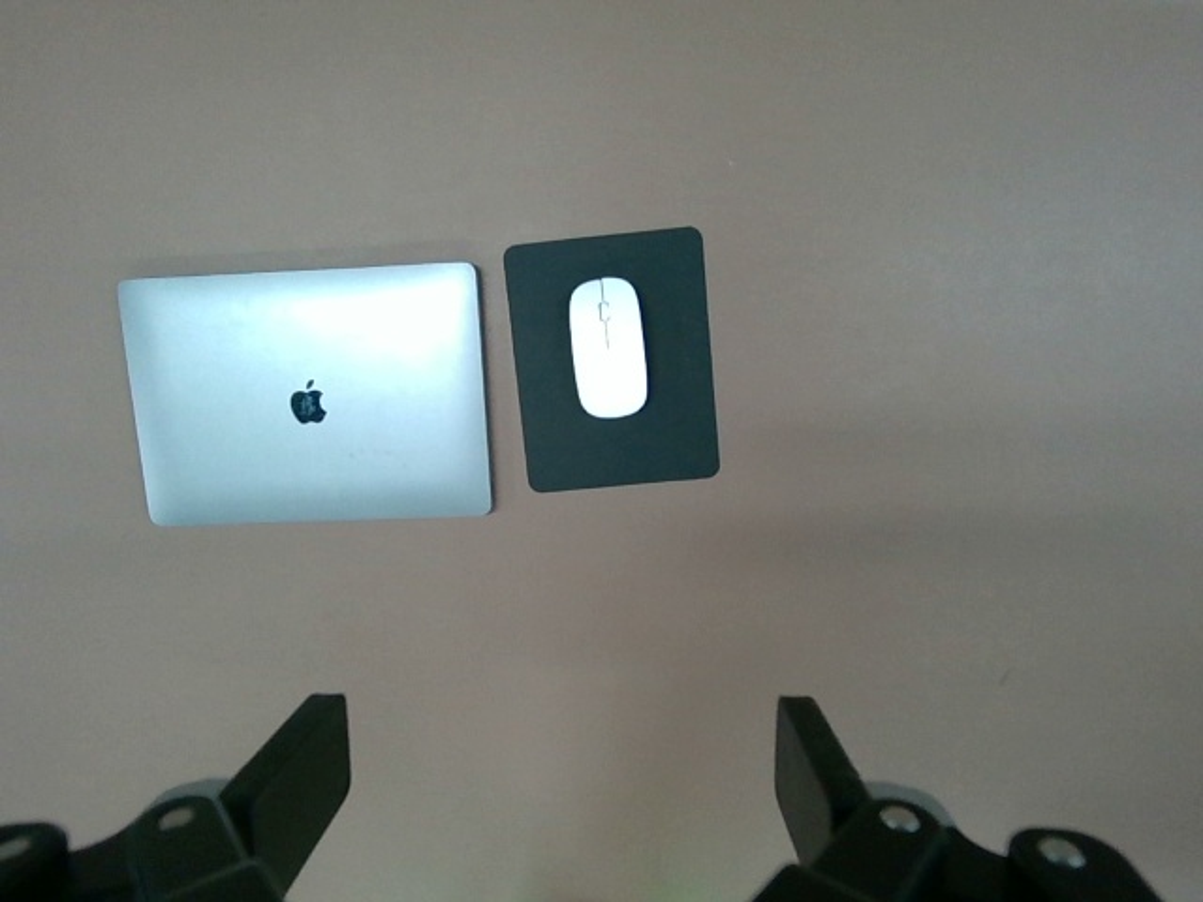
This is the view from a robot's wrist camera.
Input: From the camera's view, the space between the silver laptop and the white mouse lies on which side of the silver laptop, right or left?
Output: right
Input: If you stood facing the lens, would the white mouse be on your right compared to the silver laptop?
Output: no
Input: Claim one says the white mouse is the smaller object; claim two says the silver laptop is the smaller object. Which is wrong, claim two or claim one?
Output: claim two
